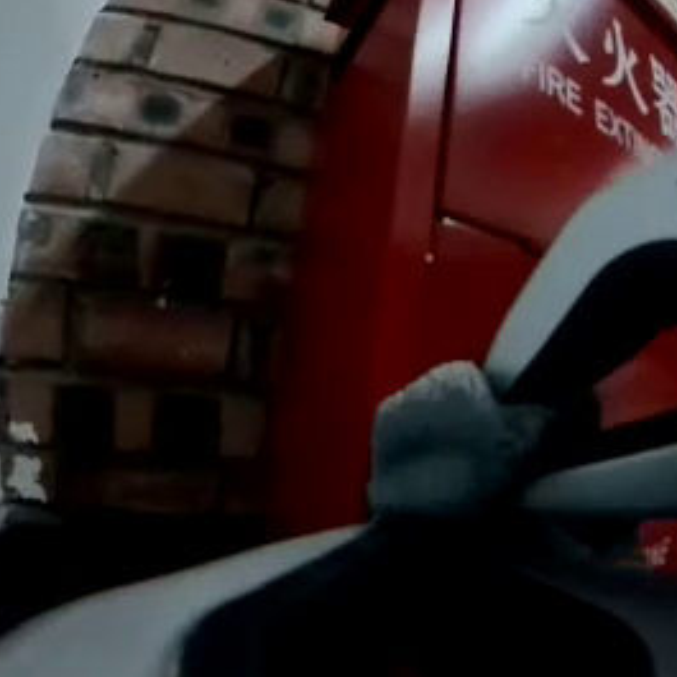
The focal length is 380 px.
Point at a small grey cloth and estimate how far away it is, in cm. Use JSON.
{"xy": [450, 450], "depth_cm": 9.2}
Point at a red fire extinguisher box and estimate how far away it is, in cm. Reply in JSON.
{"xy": [507, 75], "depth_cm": 14.0}
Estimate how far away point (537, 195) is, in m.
0.14
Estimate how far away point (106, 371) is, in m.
0.24
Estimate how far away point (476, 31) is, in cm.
13.4
